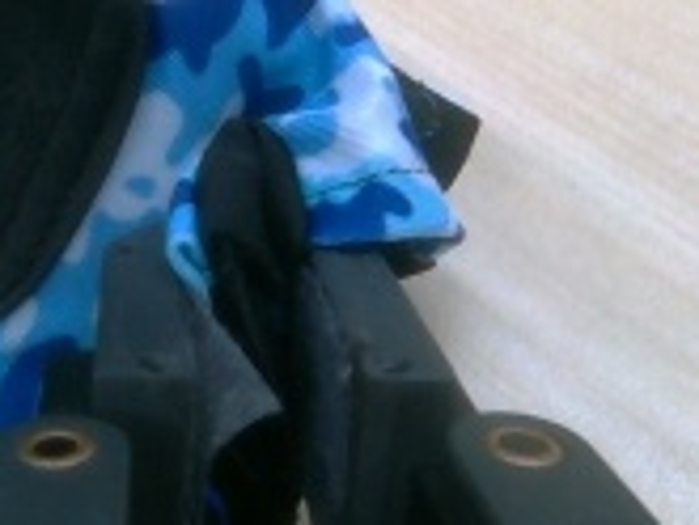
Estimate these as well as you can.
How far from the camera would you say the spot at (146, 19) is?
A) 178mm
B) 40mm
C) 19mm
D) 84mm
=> D
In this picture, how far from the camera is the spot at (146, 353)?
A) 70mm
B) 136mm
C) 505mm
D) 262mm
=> A
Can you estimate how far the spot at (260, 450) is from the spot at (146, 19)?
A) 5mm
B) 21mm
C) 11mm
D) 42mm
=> D
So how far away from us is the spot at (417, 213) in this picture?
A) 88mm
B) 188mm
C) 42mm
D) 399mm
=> A
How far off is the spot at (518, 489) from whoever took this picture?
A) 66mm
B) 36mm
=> A
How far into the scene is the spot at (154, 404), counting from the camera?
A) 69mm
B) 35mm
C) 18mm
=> A
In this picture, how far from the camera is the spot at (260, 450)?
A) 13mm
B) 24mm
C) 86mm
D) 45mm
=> C
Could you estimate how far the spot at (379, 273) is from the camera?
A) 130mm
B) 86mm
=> B
